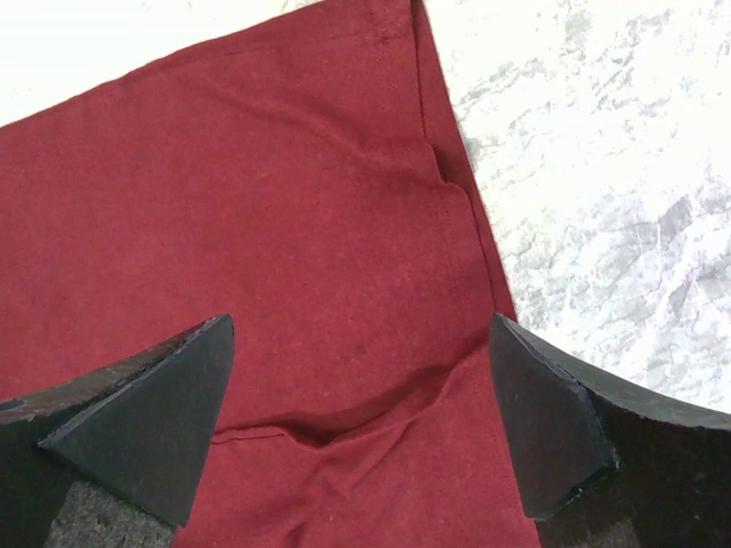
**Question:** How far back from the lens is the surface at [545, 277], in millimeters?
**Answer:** approximately 244 millimeters

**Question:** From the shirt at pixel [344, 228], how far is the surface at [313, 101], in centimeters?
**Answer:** approximately 7.4 centimeters

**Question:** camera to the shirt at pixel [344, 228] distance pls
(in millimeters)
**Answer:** approximately 257 millimeters

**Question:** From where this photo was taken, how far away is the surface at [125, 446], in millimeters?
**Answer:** approximately 86 millimeters

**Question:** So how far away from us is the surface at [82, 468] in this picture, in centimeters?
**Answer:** approximately 7.4 centimeters

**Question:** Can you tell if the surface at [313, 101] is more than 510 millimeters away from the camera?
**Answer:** nope

